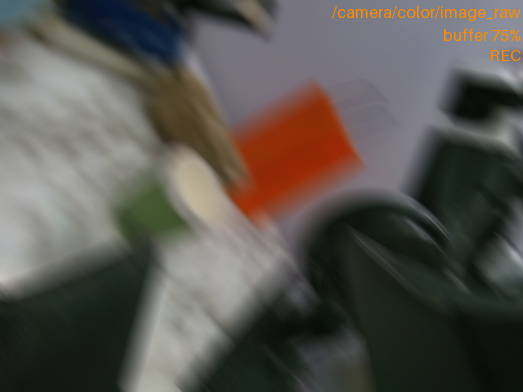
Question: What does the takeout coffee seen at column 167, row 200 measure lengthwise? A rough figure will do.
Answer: The longest visible dimension of the takeout coffee seen at column 167, row 200 is 12cm.

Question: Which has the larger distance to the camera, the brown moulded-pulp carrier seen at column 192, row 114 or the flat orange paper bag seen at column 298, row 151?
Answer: Seen from the camera, of the brown moulded-pulp carrier seen at column 192, row 114 and the flat orange paper bag seen at column 298, row 151 the further one is the flat orange paper bag.

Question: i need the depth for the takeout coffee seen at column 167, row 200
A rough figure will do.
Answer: The camera is separated from the takeout coffee seen at column 167, row 200 by 31cm.

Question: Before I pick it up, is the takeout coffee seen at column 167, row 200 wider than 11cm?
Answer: No

